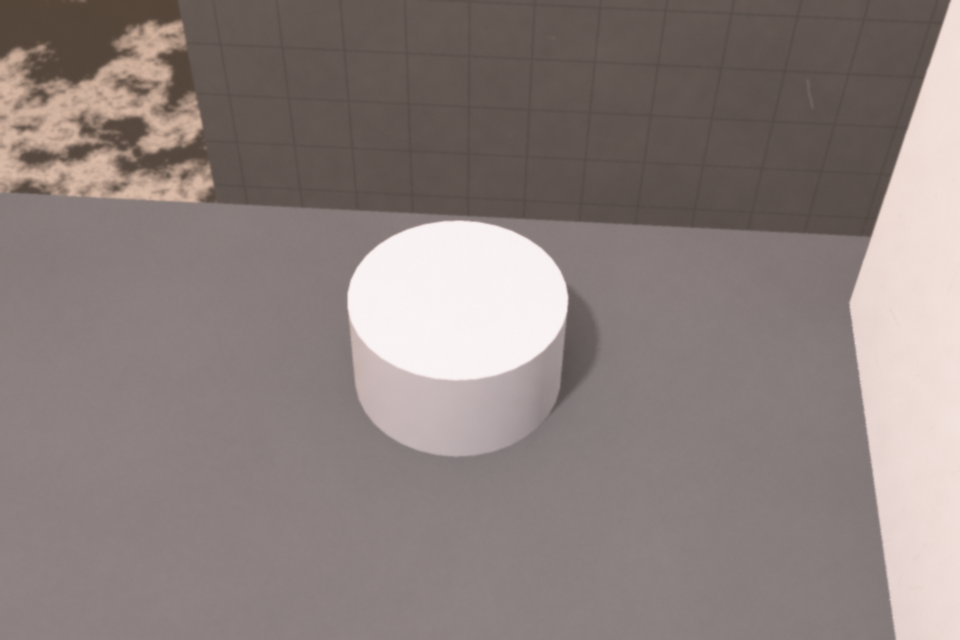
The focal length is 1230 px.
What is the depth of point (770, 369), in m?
0.233
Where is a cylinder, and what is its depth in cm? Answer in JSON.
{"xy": [457, 337], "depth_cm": 20.9}
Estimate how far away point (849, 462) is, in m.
0.218
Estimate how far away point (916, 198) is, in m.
0.204
